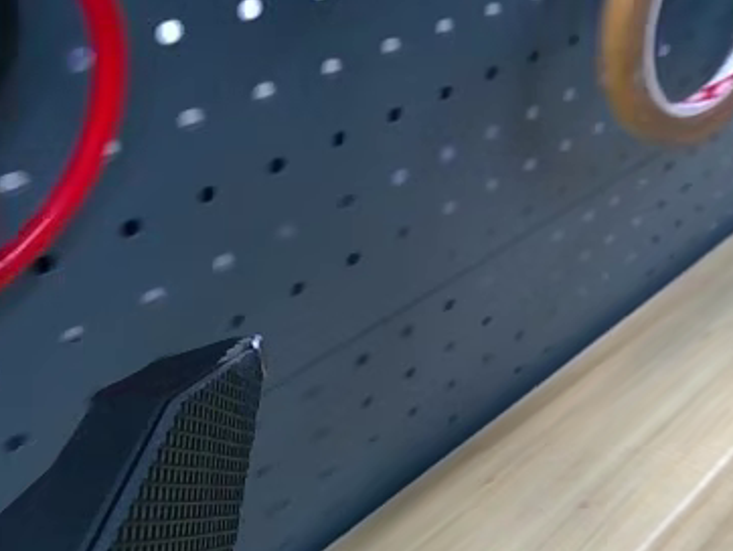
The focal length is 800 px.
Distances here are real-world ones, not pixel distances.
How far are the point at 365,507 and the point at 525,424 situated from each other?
0.285ft

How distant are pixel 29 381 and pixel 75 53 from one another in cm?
9.0

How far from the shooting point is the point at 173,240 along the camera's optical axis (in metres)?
0.223

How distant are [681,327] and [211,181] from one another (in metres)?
0.300

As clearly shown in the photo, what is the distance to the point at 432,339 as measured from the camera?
330mm

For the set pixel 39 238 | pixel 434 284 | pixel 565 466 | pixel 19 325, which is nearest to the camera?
pixel 39 238

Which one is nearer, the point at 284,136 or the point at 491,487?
the point at 284,136

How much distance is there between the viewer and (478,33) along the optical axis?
0.258 metres

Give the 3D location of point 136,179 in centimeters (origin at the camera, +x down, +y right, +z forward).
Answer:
(-2.4, -5.6, 20.8)

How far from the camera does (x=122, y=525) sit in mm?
66

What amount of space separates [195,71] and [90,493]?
151mm

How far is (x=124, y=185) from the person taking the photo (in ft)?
0.676

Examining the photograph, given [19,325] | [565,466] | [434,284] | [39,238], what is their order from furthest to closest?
[565,466], [434,284], [19,325], [39,238]

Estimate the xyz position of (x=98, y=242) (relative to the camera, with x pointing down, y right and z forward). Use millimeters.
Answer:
(-8, -66, 210)

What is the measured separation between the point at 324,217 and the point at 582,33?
0.405 feet

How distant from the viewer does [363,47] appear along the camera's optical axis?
9.09 inches

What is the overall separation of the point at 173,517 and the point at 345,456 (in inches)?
10.28

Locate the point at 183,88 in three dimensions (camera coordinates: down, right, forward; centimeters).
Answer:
(-4.5, -4.4, 20.3)

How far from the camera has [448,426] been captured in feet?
1.215

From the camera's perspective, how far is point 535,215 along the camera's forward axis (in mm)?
333

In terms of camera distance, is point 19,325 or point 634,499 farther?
point 634,499

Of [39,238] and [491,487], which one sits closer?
[39,238]

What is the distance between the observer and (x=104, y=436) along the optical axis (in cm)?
7.6
